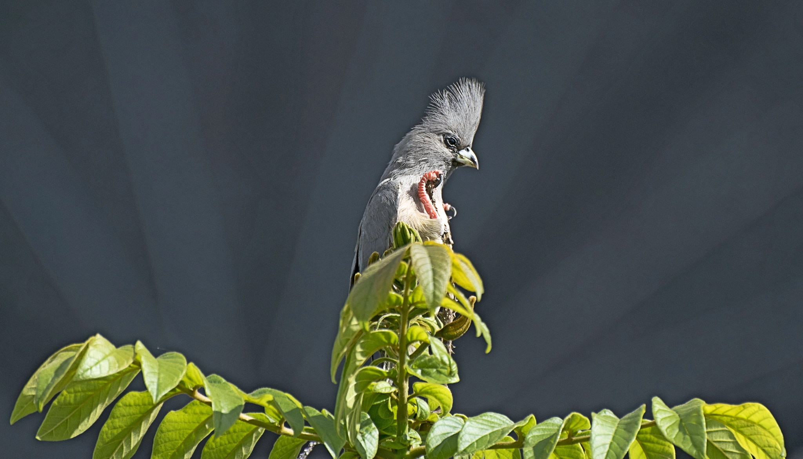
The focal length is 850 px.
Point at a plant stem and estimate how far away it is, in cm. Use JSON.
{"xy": [402, 359], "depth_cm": 53.2}
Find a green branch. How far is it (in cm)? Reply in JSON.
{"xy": [258, 422], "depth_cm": 54.8}
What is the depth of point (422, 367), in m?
0.535
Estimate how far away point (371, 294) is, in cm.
49.6
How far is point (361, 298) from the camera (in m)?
0.497
